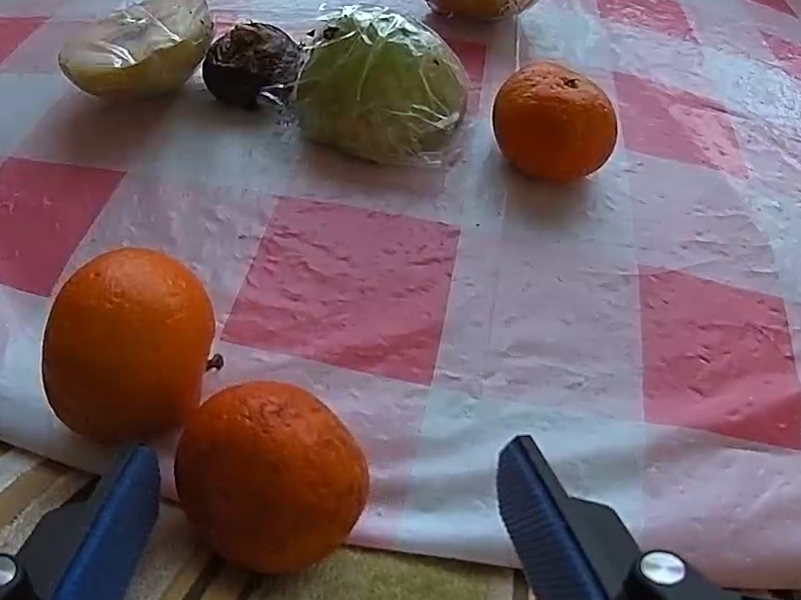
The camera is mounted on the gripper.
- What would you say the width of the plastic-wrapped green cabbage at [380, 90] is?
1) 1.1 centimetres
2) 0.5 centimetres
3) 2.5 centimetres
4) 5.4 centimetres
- 4
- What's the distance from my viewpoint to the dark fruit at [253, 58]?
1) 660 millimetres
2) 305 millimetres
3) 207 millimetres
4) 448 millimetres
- 3
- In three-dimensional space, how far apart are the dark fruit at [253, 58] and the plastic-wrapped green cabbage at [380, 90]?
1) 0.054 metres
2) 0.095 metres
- 1
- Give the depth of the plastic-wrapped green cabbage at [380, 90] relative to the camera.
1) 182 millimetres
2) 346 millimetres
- 1
